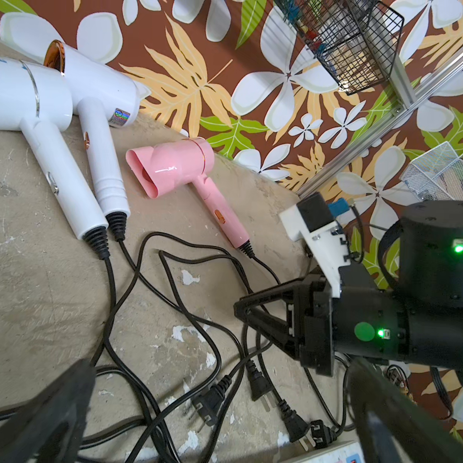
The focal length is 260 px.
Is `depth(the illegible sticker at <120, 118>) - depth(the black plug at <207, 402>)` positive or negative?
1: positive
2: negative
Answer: 1
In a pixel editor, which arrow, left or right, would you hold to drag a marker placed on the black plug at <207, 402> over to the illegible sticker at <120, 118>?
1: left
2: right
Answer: 1
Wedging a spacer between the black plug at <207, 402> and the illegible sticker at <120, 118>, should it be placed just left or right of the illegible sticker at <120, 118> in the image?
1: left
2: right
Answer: 2
